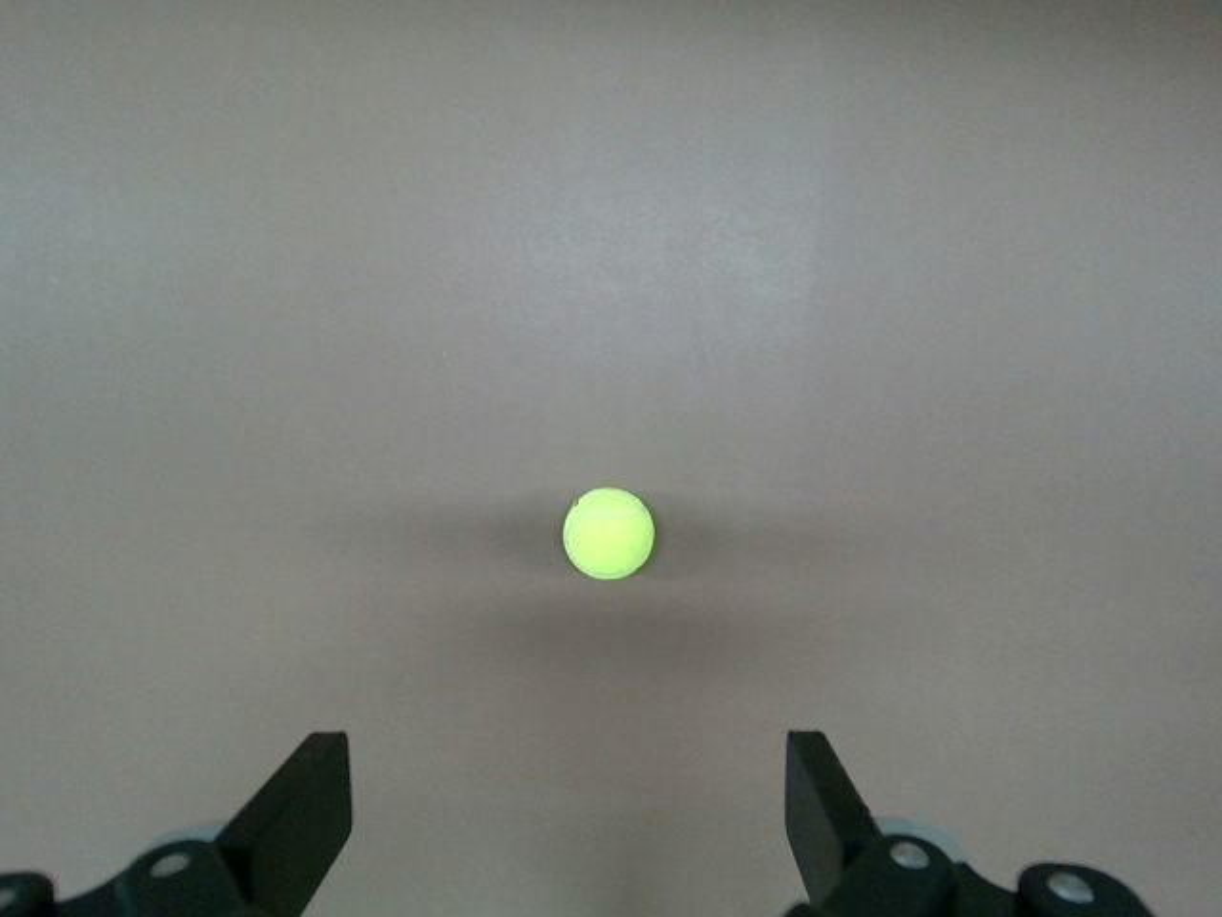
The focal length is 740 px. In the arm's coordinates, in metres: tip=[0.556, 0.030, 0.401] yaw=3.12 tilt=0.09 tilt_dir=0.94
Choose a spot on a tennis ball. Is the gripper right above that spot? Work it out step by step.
Tennis ball: pixel (608, 524)
Spot straight below the gripper: (630, 464)
Error right in the picture ≈ -0.011 m
Error up in the picture ≈ -0.019 m
Picture right, in the arm's axes = (cos(yaw), sin(yaw)) = (cos(3.12), sin(3.12)) = (-1.000, 0.022)
Picture up, in the arm's axes = (-sin(yaw), cos(yaw)) = (-0.022, -1.000)
Move = error right * picture right + error up * picture up = -0.011 * (-1.000, 0.022) + (-0.019) * (-0.022, -1.000) = (0.011, 0.019) m
Target = tip + move = (0.556, 0.030) + (0.011, 0.019) = (0.567, 0.049) m
Length of the move = sqrt(0.011^2 + 0.019^2) = 0.022 m
Lined up (within 0.02 m)? 0.022 >= 0.02, so no
